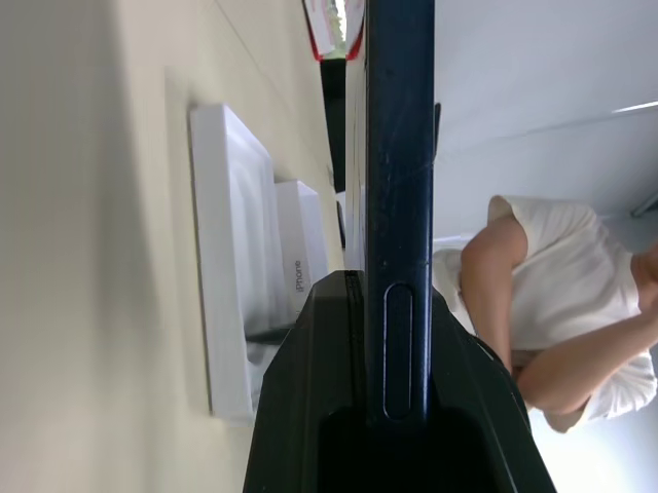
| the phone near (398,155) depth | 6 cm |
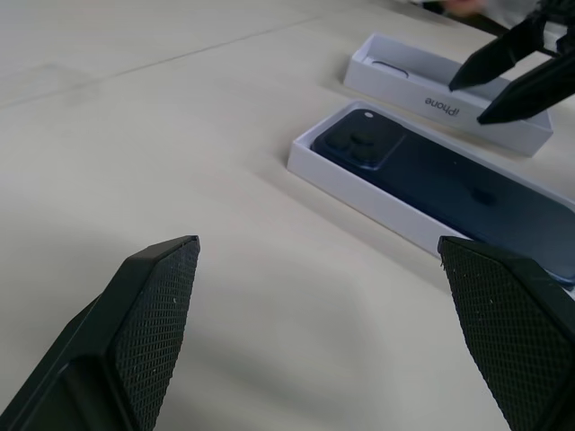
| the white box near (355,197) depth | 20 cm |
